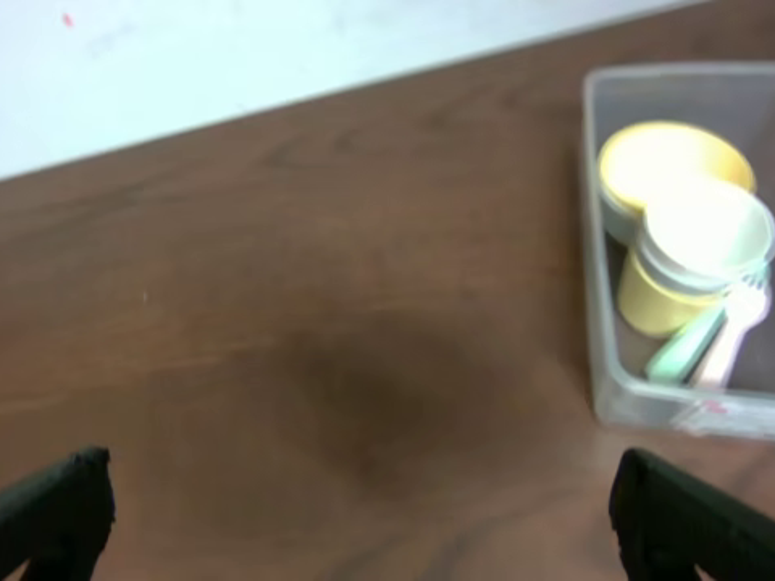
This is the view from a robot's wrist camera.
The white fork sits 41.3cm from the camera.
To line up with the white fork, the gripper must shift right.
